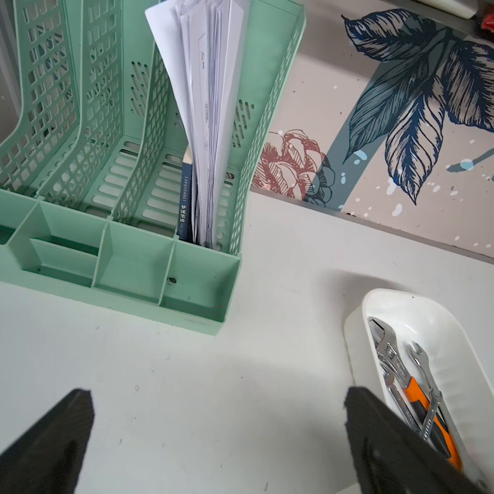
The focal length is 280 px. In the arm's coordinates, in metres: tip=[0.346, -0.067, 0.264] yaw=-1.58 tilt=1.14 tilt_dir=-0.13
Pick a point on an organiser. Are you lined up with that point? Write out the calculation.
Organiser: at (59, 218)
Spot straight below the gripper: (159, 446)
Gap right in the picture ≈ -0.153 m
Gap up in the picture ≈ 0.209 m
Picture right, in the arm's axes = (cos(yaw), sin(yaw)) = (cos(-1.58), sin(-1.58)) = (-0.009, -1.000)
Picture up, in the arm's axes = (-sin(yaw), cos(yaw)) = (1.000, -0.009)
Move = gap right × picture right + gap up × picture up = -0.153 × (-0.009, -1.000) + 0.209 × (1.000, -0.009) = (0.210, 0.151) m
Target = tip + move = (0.346, -0.067) + (0.210, 0.151) = (0.556, 0.084) m
Distance to move = √(0.210² + 0.151²) = 0.259 m
Lined up (within 0.02 m)? 0.259 ≥ 0.02, so no
